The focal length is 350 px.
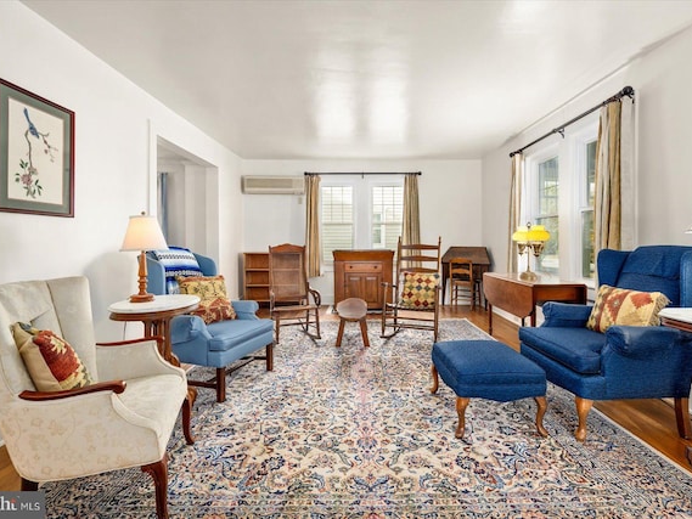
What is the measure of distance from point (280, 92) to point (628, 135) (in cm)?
287

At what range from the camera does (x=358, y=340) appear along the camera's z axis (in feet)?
12.5

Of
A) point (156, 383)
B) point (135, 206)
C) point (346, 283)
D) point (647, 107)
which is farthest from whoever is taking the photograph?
point (346, 283)

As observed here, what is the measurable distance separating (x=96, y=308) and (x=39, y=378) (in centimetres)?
156

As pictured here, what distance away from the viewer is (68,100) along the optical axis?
2.39 m

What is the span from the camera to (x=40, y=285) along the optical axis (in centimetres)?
159

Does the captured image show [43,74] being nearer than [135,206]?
Yes

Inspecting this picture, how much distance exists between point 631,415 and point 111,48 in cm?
423

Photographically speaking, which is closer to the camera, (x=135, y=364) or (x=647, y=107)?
(x=135, y=364)

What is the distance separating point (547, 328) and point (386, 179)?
4.08 metres

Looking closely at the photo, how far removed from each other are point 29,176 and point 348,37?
83.8 inches

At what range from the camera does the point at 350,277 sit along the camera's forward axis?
201 inches

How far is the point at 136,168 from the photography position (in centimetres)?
314

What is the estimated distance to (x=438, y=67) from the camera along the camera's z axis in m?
2.76

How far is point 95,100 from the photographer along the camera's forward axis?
8.64 ft

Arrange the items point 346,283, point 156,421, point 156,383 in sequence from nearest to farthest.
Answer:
point 156,421
point 156,383
point 346,283

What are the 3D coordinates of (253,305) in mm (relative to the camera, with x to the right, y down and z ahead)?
(-781, 391, 3020)

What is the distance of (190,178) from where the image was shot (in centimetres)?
534

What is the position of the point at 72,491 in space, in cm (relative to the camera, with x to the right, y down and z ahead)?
(-118, 100, 155)

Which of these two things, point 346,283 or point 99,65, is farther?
point 346,283

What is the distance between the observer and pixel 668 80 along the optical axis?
241 centimetres

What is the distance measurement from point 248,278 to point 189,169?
6.10ft

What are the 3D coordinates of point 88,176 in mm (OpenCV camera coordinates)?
(-1851, -595, 2575)
